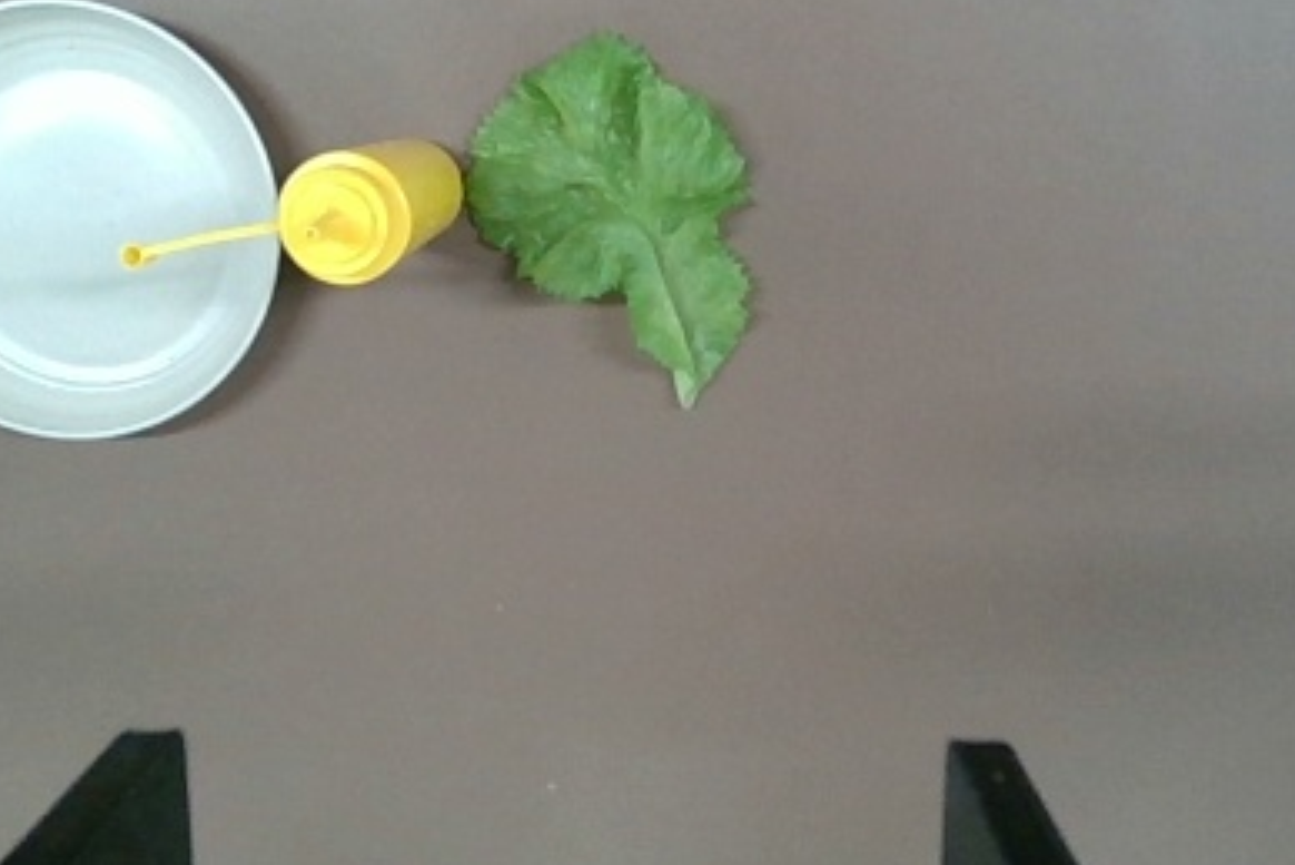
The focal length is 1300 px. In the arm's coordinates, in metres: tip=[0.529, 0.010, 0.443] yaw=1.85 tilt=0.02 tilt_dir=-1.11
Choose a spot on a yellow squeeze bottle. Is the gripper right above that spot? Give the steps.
Yellow squeeze bottle: at (365, 215)
Going straight down, the gripper lands at: (647, 319)
Gap right in the picture ≈ -0.094 m
Gap up in the picture ≈ 0.056 m
Picture right, in the arm's axes = (cos(yaw), sin(yaw)) = (cos(1.85), sin(1.85)) = (-0.276, 0.961)
Picture up, in the arm's axes = (-sin(yaw), cos(yaw)) = (-0.961, -0.276)
Move = gap right · picture right + gap up · picture up = -0.094 · (-0.276, 0.961) + 0.056 · (-0.961, -0.276) = (-0.028, -0.106) m
Target = tip + move = (0.529, 0.010) + (-0.028, -0.106) = (0.501, -0.096) m
Length of the move = √((-0.028)² + (-0.106)²) = 0.110 m
Lined up (within 0.02 m)? 0.110 ≥ 0.02, so no
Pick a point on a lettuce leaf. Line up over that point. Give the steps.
Lettuce leaf: at (625, 202)
Going straight down, the gripper lands at: (647, 319)
Gap right in the picture ≈ -0.010 m
Gap up in the picture ≈ 0.054 m
Picture right, in the arm's axes = (cos(yaw), sin(yaw)) = (cos(1.85), sin(1.85)) = (-0.276, 0.961)
Picture up, in the arm's axes = (-sin(yaw), cos(yaw)) = (-0.961, -0.276)
Move = gap right · picture right + gap up · picture up = -0.010 · (-0.276, 0.961) + 0.054 · (-0.961, -0.276) = (-0.049, -0.025) m
Target = tip + move = (0.529, 0.010) + (-0.049, -0.025) = (0.480, -0.015) m
Length of the move = √((-0.049)² + (-0.025)²) = 0.055 m
Lined up already (within 0.02 m)? 0.055 ≥ 0.02, so no
